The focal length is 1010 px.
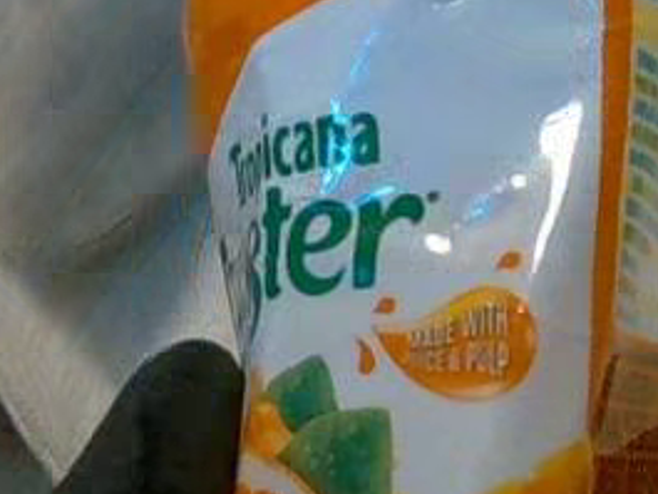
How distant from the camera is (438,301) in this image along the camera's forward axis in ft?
0.240

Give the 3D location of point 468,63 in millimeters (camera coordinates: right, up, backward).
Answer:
(10, 14, -77)

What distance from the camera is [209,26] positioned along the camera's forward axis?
9.3cm

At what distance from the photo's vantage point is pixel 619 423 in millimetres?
72

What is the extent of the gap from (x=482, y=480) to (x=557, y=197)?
21mm

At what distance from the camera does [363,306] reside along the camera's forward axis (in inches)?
2.97

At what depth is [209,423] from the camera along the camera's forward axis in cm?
8.3

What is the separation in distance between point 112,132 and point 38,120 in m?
0.028

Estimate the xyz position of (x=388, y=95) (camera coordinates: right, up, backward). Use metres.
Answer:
(0.004, 0.011, -0.078)

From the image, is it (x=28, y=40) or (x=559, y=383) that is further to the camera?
(x=28, y=40)

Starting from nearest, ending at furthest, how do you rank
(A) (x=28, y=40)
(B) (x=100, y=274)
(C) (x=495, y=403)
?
(C) (x=495, y=403), (A) (x=28, y=40), (B) (x=100, y=274)

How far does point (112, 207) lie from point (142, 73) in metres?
0.054

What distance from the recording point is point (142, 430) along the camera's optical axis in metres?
0.080

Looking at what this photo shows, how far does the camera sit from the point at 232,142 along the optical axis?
0.088 meters

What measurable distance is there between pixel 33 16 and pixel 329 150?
0.353 meters

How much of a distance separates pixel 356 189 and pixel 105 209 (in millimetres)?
346

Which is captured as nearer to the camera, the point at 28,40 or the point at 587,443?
the point at 587,443

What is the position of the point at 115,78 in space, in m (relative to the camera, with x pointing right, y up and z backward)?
(-0.082, 0.064, -0.400)

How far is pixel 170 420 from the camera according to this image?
82mm

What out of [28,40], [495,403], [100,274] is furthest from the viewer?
[100,274]

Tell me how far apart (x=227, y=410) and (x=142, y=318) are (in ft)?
1.202

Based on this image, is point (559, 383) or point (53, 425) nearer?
point (559, 383)

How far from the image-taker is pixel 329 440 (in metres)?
0.074
